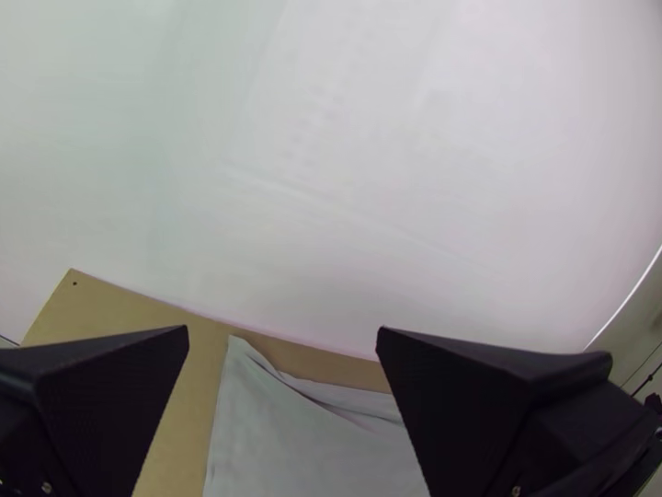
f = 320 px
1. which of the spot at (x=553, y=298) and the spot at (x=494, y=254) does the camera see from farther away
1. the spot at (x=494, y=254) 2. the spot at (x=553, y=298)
2
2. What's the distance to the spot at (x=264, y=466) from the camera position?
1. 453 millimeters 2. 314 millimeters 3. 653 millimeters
2
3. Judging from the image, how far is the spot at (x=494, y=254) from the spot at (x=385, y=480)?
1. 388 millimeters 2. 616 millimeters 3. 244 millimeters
1
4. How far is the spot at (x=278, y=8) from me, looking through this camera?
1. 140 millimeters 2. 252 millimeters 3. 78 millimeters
2
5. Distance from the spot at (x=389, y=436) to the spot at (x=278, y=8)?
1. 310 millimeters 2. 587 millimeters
2
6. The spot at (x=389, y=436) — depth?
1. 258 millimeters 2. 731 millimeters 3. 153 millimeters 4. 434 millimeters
4
